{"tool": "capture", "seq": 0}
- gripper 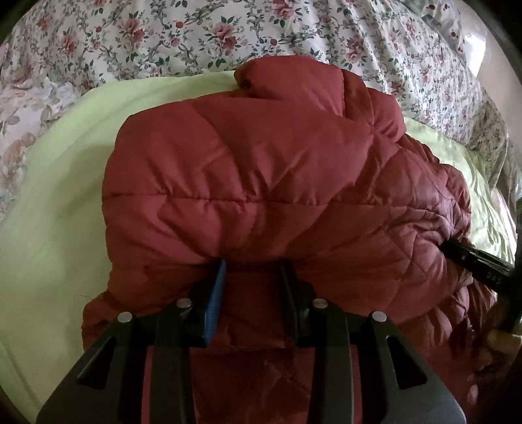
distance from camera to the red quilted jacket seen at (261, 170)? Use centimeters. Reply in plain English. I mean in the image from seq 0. In camera coordinates, the red quilted jacket seen at (261, 170) has a depth of 10.6 centimeters.
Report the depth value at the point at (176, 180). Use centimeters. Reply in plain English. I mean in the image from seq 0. The scene depth at the point at (176, 180) is 10.1 centimeters.
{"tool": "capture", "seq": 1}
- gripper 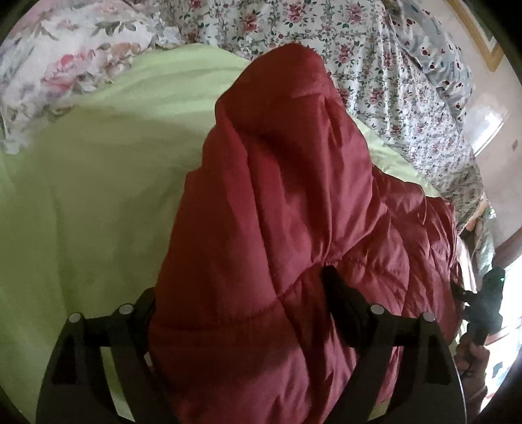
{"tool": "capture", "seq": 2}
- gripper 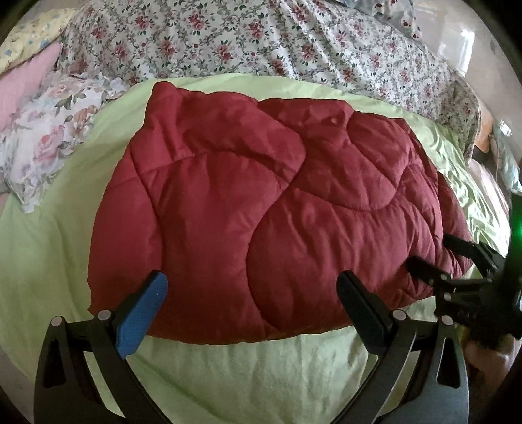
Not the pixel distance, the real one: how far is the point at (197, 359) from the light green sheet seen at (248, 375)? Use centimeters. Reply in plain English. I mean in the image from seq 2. The estimated distance from the light green sheet seen at (248, 375) to the point at (197, 359) is 5.4 centimeters.
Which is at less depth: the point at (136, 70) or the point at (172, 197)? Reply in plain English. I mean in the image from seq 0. When the point at (136, 70) and the point at (172, 197) are compared by distance to the camera, the closer is the point at (172, 197).
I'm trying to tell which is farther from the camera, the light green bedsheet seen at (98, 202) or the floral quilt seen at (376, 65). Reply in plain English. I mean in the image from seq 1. Comparing the light green bedsheet seen at (98, 202) with the floral quilt seen at (376, 65), the object at greater depth is the floral quilt.
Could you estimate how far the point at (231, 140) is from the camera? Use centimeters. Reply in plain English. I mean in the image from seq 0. The scene depth at the point at (231, 140) is 10.9 centimeters.
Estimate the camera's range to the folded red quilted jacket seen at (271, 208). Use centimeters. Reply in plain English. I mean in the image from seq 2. The image puts the folded red quilted jacket seen at (271, 208) at a depth of 15.4 centimeters.
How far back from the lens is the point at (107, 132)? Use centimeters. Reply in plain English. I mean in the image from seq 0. By my estimate, the point at (107, 132) is 18.7 centimeters from the camera.
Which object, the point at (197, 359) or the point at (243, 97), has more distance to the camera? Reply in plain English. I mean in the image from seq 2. Of the point at (197, 359) and the point at (243, 97), the camera is farther from the point at (243, 97).
